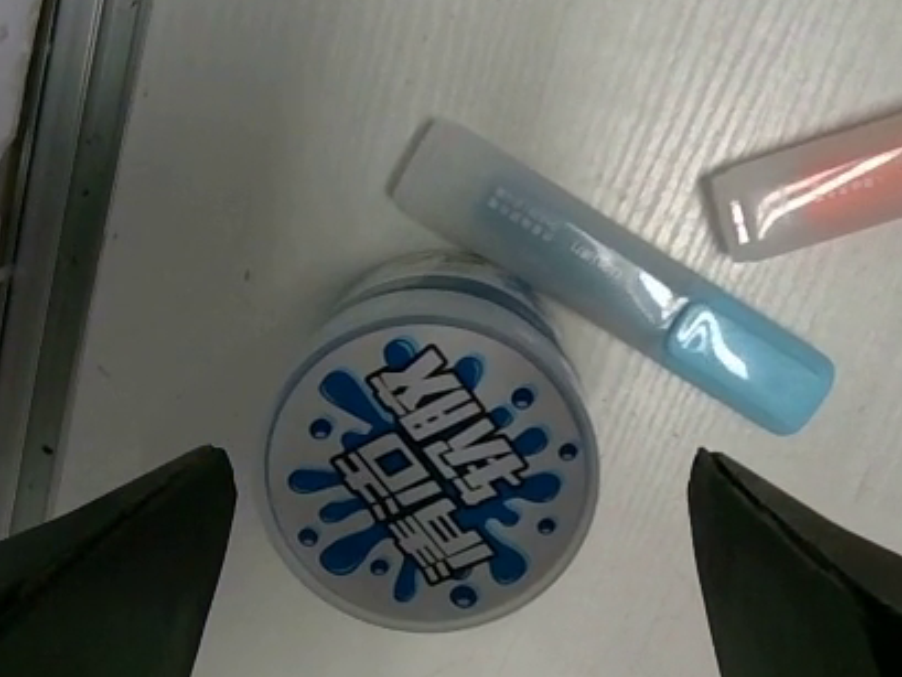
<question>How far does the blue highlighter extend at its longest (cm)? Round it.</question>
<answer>12</answer>
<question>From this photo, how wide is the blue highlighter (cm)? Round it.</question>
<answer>2</answer>
